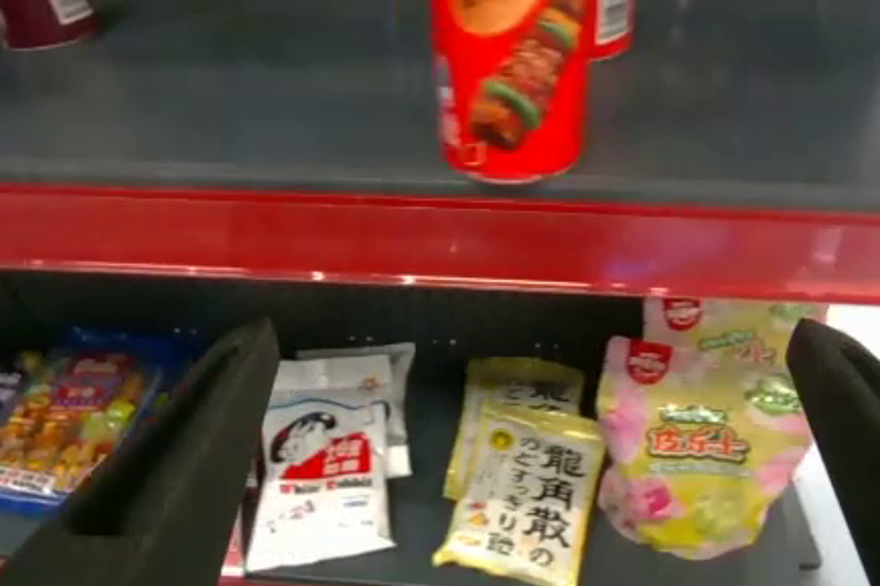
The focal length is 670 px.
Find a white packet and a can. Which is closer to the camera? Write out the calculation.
White packet: at (321, 516), depth ~ 63.9 cm
Can: at (514, 43), depth ~ 25.7 cm
Depths: 25.7 < 63.9
Closer: can
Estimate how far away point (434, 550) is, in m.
0.635
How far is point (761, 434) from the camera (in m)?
0.537
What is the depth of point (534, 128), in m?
0.282
